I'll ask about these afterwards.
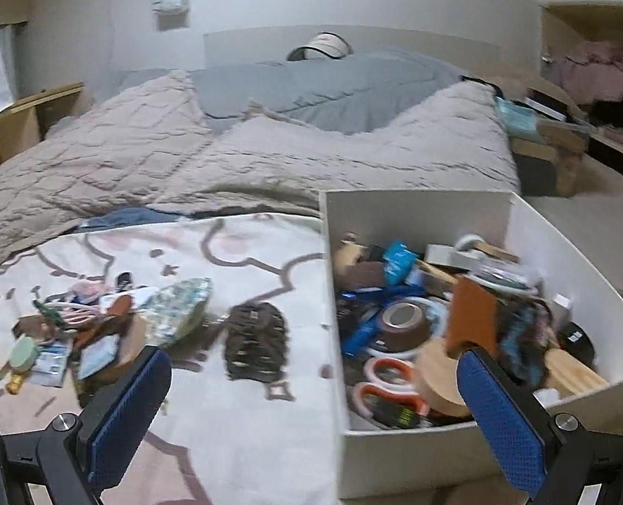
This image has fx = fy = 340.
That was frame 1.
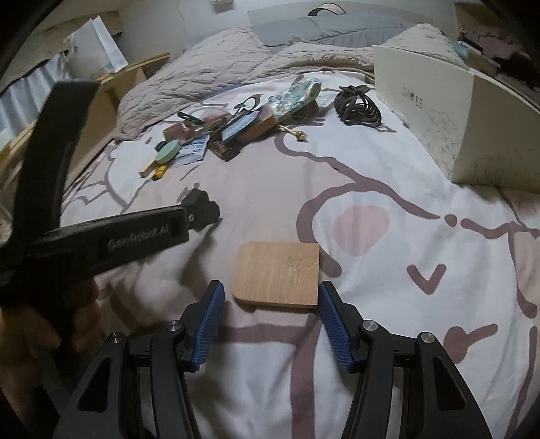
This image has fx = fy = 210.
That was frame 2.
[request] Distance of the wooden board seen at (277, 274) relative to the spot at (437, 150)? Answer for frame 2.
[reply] ~216 mm
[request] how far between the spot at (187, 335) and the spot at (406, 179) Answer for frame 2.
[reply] 199 mm
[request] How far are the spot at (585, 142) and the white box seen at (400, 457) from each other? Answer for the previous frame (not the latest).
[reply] The distance is about 835 mm.
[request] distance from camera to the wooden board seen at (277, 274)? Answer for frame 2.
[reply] 120 mm, roughly.
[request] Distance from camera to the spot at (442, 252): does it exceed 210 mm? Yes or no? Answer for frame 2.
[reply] No.
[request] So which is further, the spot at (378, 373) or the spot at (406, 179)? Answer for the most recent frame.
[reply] The spot at (406, 179) is more distant.
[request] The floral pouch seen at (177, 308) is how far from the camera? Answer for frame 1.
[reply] About 341 mm from the camera.
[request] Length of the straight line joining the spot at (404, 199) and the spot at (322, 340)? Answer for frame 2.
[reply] About 125 mm, straight-line.
